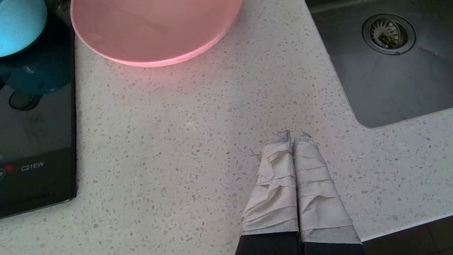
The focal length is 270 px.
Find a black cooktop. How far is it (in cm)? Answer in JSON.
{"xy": [31, 146], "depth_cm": 26.6}
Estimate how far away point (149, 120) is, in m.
0.281
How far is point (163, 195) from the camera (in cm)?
25.3
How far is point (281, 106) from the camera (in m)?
0.287
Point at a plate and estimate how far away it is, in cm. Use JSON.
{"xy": [155, 29], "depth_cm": 34.7}
